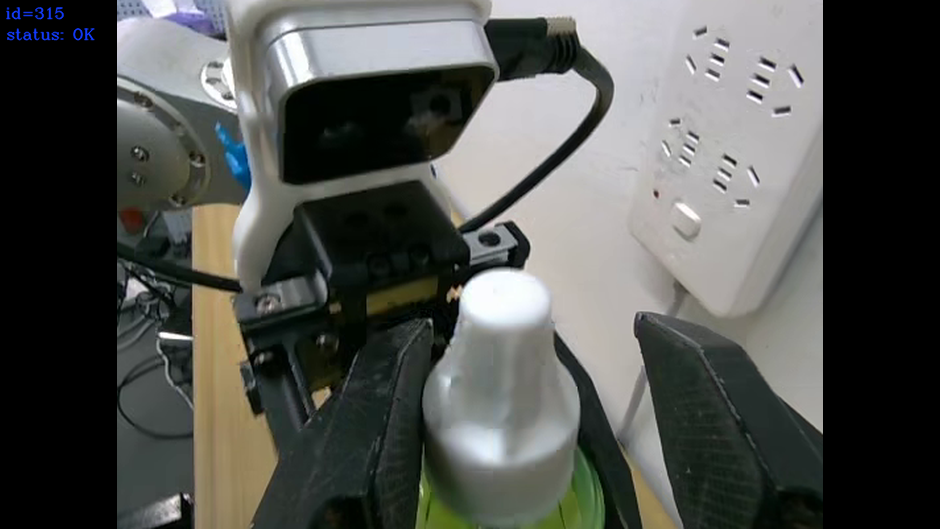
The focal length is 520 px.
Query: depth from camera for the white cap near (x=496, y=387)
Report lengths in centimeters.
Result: 8.2
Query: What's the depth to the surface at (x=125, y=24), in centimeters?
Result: 18.8
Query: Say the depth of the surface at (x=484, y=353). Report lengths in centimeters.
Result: 8.0
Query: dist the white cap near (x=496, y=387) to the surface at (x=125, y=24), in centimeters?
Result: 19.5
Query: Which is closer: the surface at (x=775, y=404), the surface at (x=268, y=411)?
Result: surface at (x=775, y=404)
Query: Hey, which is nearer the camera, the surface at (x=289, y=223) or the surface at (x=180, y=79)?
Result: surface at (x=289, y=223)
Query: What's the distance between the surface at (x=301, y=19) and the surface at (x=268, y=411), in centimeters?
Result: 8.9
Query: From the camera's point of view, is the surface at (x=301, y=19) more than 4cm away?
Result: yes
